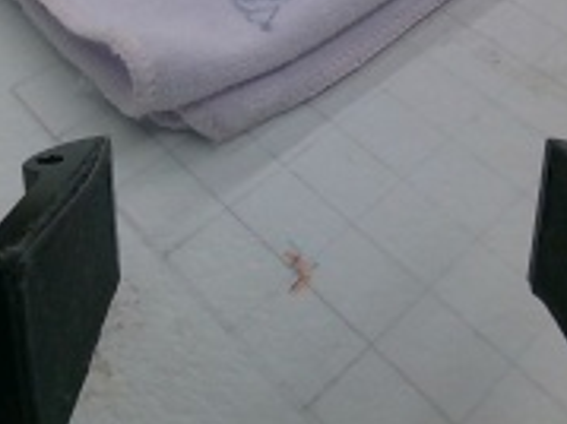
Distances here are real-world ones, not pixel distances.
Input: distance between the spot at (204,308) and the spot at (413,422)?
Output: 5.0 centimeters
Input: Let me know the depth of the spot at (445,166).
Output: 18.1 centimeters
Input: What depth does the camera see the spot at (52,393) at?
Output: 7.8 centimeters
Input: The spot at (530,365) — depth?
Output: 15.3 centimeters
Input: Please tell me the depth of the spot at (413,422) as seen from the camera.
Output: 14.5 centimeters
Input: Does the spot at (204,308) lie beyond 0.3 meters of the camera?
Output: no
